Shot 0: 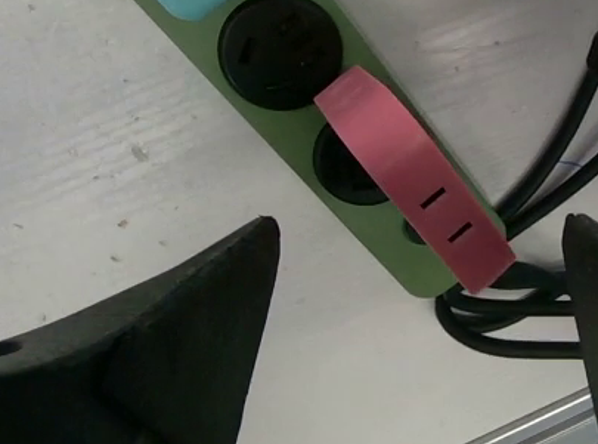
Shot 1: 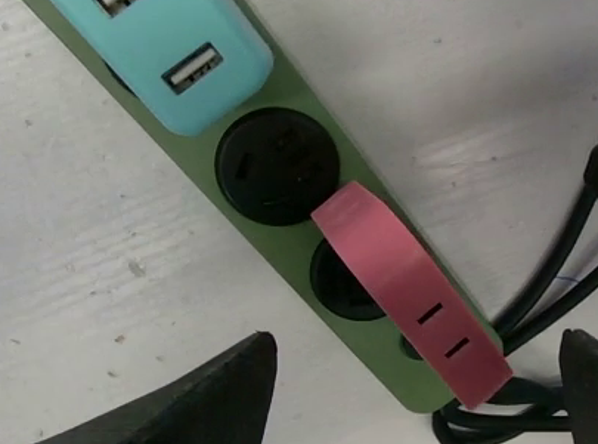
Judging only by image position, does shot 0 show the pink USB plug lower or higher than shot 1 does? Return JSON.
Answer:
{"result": "higher"}
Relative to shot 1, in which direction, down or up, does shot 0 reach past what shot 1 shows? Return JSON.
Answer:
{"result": "down"}
